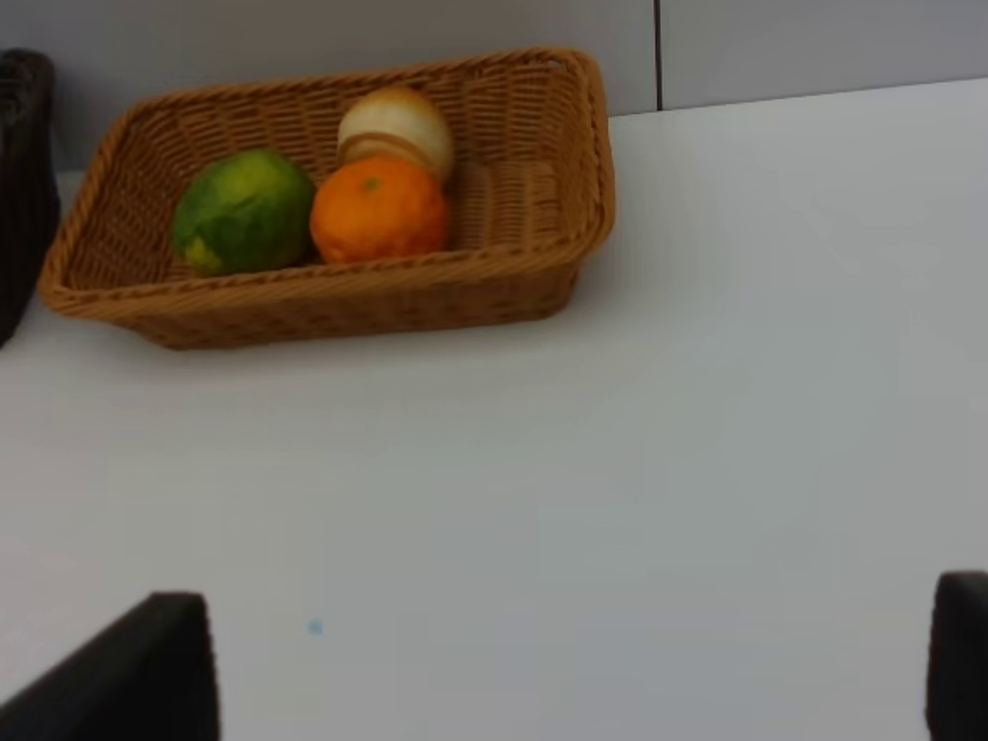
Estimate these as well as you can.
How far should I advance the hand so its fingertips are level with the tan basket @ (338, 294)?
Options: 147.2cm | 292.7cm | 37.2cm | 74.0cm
37.2cm
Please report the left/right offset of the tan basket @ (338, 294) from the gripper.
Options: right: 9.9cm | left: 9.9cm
left: 9.9cm
